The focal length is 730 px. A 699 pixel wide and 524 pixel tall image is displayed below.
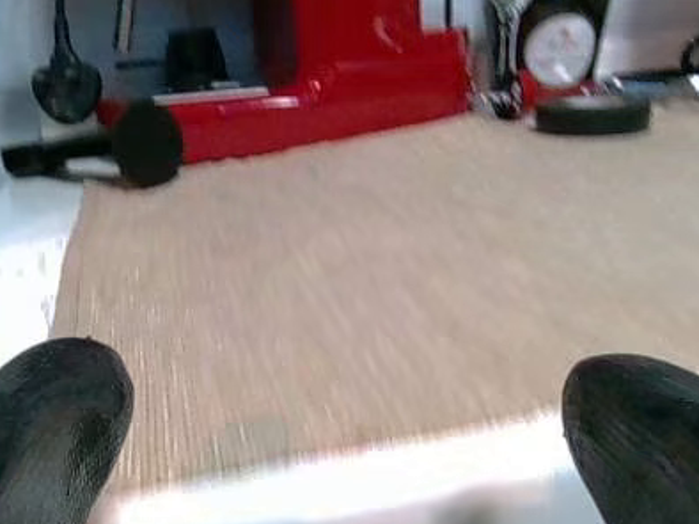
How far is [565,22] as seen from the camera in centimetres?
59.3

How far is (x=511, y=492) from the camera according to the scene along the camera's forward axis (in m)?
0.14

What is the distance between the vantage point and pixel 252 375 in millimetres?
178

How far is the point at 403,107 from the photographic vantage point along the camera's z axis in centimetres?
48.6

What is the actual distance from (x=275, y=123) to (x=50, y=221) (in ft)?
0.56

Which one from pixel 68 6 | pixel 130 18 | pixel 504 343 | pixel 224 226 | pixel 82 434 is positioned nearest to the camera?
pixel 82 434

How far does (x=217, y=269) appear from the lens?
0.26 meters

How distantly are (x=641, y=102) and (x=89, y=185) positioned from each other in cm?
33.7

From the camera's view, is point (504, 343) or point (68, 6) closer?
point (504, 343)

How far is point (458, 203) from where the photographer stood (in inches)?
12.76

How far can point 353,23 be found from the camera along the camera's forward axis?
0.47 meters

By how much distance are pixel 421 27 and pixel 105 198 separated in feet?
0.78

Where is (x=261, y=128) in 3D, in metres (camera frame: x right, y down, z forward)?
(-0.056, -0.084, 0.462)

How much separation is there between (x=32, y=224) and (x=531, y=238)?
0.748ft

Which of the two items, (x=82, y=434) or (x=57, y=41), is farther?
(x=57, y=41)

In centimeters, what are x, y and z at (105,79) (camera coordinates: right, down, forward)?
(-20.0, -14.9, 58.6)

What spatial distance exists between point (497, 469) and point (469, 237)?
0.462 ft

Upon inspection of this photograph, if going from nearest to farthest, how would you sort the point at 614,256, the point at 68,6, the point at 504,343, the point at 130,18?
the point at 504,343 < the point at 614,256 < the point at 130,18 < the point at 68,6

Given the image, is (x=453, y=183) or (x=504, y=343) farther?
(x=453, y=183)

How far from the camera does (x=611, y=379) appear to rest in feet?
0.31

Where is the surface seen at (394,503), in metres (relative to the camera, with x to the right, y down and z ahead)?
(0.009, 0.046, 0.138)

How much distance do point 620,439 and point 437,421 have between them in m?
0.07

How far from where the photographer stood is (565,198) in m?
0.32
